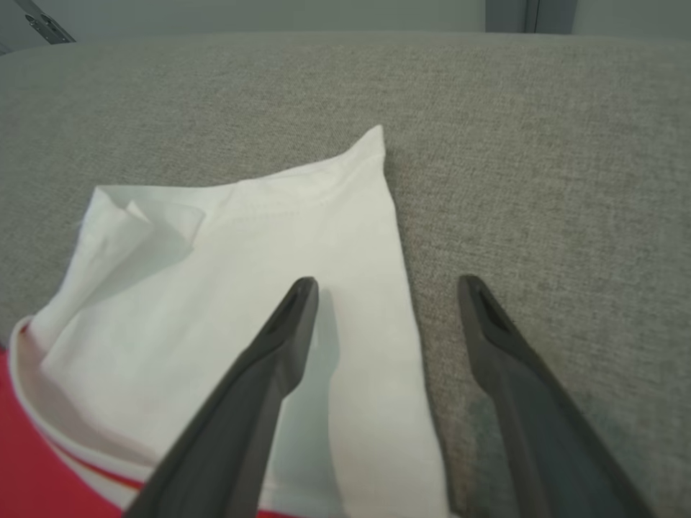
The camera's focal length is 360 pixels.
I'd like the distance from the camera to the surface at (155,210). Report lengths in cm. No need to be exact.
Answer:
14
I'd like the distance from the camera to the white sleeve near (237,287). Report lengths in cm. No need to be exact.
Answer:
12
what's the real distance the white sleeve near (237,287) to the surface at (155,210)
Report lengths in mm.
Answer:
48
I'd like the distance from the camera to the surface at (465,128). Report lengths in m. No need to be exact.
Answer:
0.13
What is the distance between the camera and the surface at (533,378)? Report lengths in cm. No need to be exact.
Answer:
7
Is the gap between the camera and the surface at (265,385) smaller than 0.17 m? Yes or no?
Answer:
Yes.
